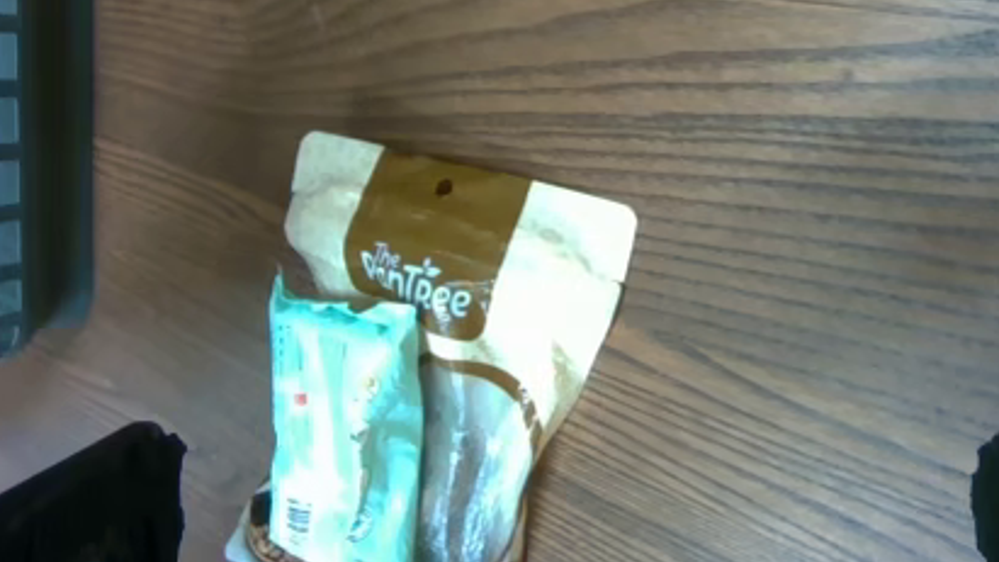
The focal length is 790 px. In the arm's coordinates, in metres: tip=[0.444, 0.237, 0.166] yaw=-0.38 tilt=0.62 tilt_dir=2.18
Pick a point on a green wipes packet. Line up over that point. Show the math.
Green wipes packet: pixel (331, 538)
Spot straight below the gripper: (890, 247)
Offset right in the image ≈ -0.201 m
Offset up in the image ≈ -0.133 m
Image right, in the arm's axes = (cos(yaw), sin(yaw)) = (cos(-0.38), sin(-0.38)) = (0.929, -0.371)
Image up, in the arm's axes = (-sin(yaw), cos(yaw)) = (0.371, 0.929)
Move = offset right * image right + offset up * image up = -0.201 * (0.929, -0.371) + (-0.133) * (0.371, 0.929) = (-0.236, -0.049) m
New position = tip + move = (0.444, 0.237) + (-0.236, -0.049) = (0.208, 0.188) m
Length of the move = sqrt((-0.236)^2 + (-0.049)^2) = 0.241 m
Lined up already (within 0.02 m)? 0.241 >= 0.02, so no
